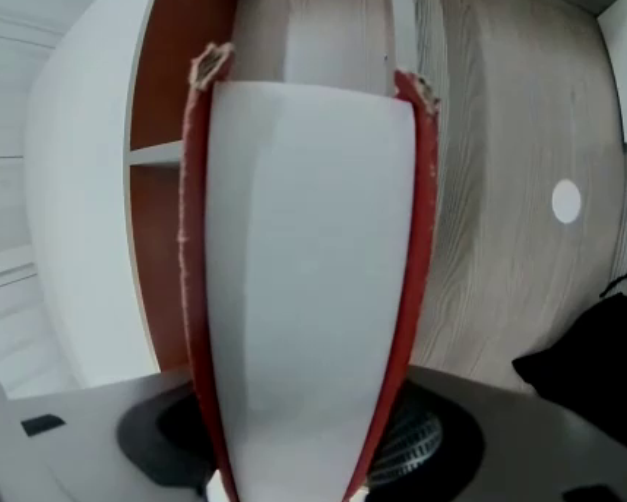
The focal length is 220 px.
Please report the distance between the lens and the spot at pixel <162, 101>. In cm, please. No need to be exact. 15 centimeters
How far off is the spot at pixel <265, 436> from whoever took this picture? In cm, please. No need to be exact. 6 centimeters
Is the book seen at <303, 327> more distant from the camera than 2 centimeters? yes
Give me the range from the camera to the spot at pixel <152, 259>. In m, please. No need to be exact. 0.18 meters
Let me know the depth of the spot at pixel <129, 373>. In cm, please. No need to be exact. 54 centimeters
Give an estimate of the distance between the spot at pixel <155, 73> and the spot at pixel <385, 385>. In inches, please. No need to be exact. 11 inches
